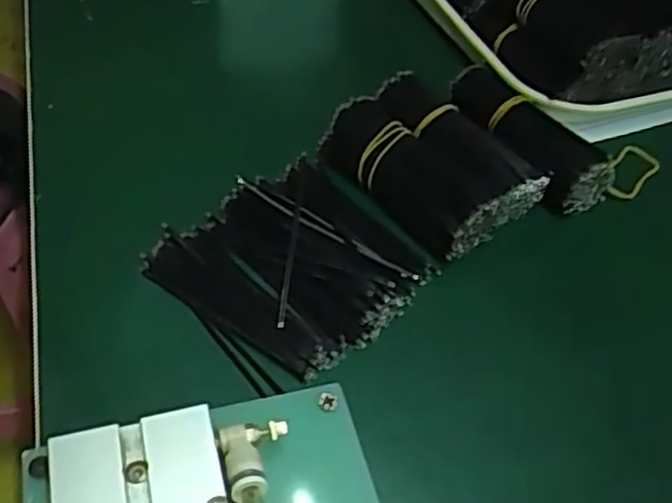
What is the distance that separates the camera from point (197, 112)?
0.652m

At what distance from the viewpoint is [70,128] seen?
69.1cm

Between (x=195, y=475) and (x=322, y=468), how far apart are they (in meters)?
0.046

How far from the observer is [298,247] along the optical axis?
1.107ft

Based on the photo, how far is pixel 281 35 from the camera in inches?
21.27

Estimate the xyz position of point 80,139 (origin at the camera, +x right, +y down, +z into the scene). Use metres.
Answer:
(-0.254, -0.112, 0.704)

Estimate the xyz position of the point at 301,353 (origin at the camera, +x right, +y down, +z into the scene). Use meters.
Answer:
(-0.015, 0.045, 0.308)

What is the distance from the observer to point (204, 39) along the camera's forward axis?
0.557 meters

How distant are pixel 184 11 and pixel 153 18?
0.041 m

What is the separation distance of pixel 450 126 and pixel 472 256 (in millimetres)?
79

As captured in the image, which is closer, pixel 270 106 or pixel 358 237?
pixel 358 237

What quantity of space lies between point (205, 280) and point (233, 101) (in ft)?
1.097

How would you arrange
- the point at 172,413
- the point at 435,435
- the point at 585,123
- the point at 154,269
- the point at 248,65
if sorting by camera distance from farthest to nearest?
1. the point at 248,65
2. the point at 585,123
3. the point at 154,269
4. the point at 435,435
5. the point at 172,413

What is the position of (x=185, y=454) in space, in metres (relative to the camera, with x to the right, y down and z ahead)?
(-0.052, 0.071, 0.246)

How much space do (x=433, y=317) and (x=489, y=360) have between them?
1.27 inches

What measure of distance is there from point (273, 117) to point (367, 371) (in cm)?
38.3

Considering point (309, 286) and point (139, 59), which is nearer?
point (309, 286)

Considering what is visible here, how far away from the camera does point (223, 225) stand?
1.156 feet

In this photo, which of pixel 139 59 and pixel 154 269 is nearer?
pixel 154 269

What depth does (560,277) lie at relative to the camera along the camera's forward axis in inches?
13.98

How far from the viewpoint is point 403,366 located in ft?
1.031

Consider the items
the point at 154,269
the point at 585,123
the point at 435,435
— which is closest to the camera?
the point at 435,435

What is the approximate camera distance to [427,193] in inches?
14.68
